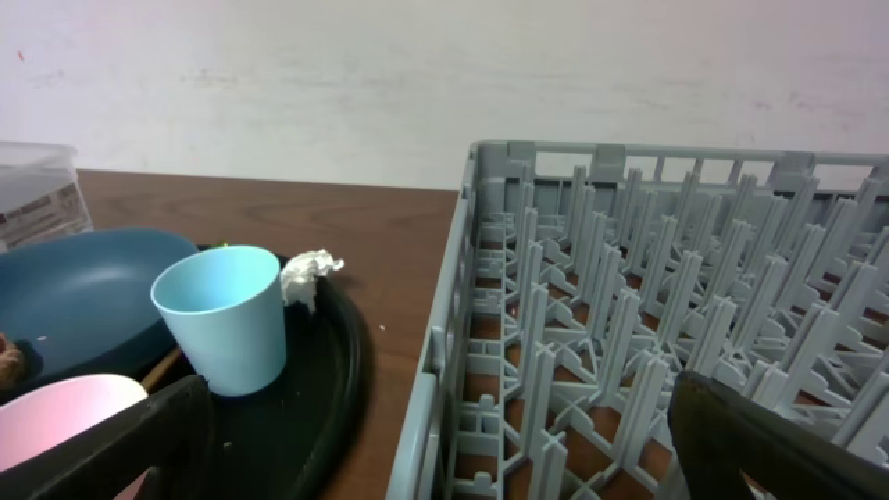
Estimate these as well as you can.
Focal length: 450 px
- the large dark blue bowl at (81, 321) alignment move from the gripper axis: left: 304 mm / down: 141 mm
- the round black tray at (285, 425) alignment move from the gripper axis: left: 101 mm / down: 155 mm
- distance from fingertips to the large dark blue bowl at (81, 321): 413 mm
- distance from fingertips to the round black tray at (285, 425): 235 mm
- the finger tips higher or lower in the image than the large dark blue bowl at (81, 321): lower
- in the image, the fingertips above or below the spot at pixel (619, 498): above
